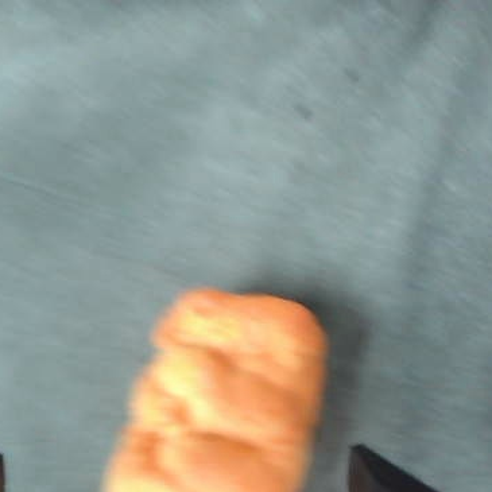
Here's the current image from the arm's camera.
Along the approach axis only, how far from the fingertips to the bread? No need to be exact.
4 cm

What lateral offset separates the bread from the gripper's fingertips? No need to be exact.
1 cm right

